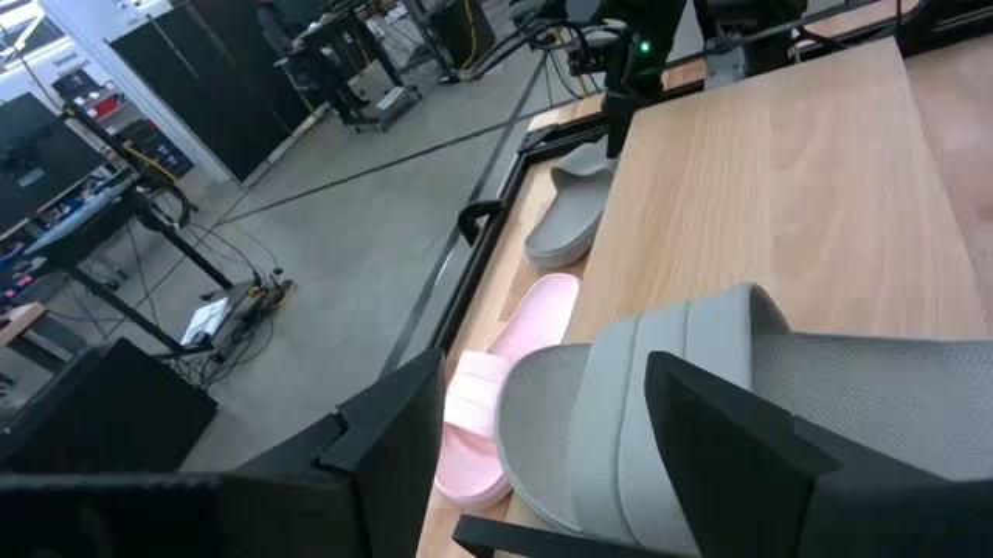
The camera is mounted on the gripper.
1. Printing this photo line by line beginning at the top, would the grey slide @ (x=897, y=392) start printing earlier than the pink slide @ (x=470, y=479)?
yes
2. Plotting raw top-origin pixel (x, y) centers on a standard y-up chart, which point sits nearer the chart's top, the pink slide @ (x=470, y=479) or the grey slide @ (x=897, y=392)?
the pink slide
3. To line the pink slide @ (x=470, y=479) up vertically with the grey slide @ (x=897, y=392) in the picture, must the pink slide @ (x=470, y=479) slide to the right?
yes
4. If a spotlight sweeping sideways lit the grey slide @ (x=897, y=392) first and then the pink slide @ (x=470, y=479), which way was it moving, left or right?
left
